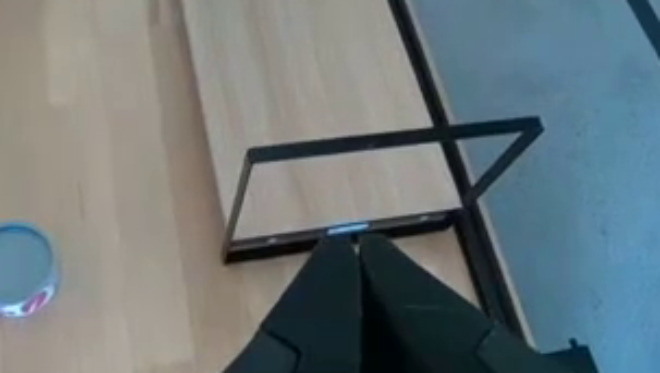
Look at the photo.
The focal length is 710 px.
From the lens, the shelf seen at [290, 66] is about 0.62 m away.
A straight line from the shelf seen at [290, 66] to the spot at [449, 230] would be 0.20 m long.
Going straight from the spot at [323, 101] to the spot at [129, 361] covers 0.27 m.
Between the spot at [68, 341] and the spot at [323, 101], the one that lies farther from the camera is the spot at [323, 101].
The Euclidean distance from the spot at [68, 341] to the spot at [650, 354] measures 1.41 m.
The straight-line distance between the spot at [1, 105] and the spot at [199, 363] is 0.28 m.
